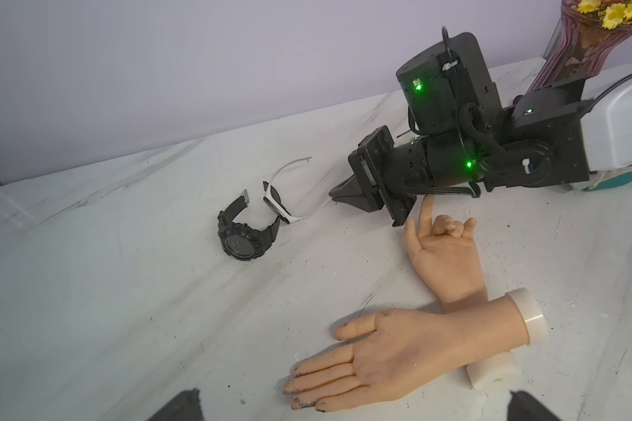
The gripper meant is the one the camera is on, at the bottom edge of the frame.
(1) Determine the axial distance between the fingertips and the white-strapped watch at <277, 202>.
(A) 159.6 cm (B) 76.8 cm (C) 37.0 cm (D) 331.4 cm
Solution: (C)
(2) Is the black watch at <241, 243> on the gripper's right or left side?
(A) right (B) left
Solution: (B)
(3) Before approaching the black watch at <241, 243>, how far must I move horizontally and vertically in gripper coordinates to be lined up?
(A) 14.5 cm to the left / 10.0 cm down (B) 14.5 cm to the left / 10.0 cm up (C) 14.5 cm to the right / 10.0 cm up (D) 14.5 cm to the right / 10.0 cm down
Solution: (A)
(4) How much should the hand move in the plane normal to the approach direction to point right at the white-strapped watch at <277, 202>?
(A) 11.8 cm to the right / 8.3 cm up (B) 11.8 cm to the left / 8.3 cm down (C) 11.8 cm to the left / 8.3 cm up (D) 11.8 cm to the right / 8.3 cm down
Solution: (B)
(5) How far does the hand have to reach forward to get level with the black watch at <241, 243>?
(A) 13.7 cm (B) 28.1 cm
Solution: (B)
